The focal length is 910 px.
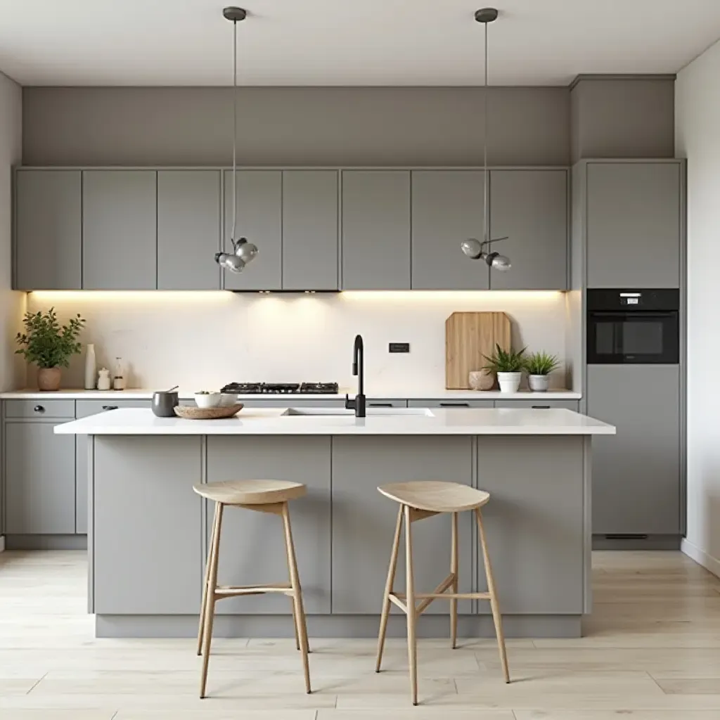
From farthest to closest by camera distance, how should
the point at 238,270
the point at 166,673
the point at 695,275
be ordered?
the point at 695,275, the point at 238,270, the point at 166,673

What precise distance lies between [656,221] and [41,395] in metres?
3.89

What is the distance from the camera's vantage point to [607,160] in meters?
5.54

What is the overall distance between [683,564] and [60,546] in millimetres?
3726

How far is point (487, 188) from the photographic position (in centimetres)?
578

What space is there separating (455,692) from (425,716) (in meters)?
0.24

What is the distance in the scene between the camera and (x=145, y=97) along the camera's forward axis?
601cm

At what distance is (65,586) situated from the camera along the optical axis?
4.76 metres

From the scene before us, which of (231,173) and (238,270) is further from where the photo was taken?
(231,173)

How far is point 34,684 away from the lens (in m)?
3.43

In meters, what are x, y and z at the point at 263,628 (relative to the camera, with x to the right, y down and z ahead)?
(-0.42, 1.17, 3.96)

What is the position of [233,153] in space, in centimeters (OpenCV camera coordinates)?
(-80, -131, 576)

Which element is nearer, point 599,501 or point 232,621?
point 232,621

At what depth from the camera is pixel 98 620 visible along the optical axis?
3959mm

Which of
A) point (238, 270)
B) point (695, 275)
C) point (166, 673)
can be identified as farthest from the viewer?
point (695, 275)

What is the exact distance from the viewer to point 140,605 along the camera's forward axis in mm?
3914

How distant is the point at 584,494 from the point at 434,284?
7.29 ft

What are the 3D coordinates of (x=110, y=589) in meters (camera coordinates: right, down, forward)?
(-1.07, 0.99, 3.91)

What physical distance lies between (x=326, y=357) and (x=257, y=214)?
1.08 m

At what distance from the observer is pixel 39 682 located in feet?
11.3

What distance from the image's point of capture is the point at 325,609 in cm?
392

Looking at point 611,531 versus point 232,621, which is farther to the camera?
point 611,531

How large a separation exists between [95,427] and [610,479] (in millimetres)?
3210
